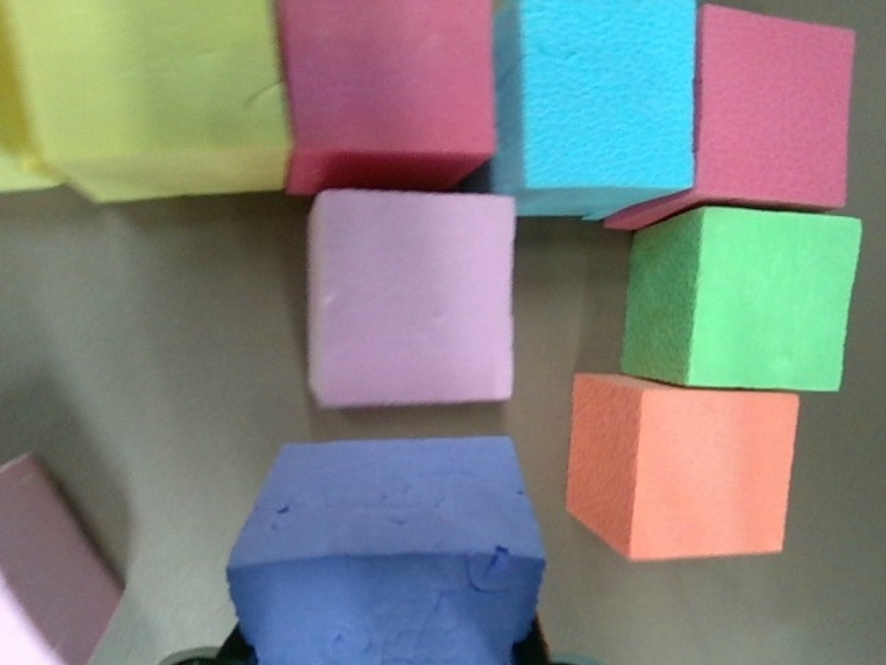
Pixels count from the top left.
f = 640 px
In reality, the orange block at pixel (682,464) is 82 millimeters wide.
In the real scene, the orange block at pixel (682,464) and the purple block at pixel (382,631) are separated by 134 millimeters, point to point.
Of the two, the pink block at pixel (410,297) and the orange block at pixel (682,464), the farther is the orange block.
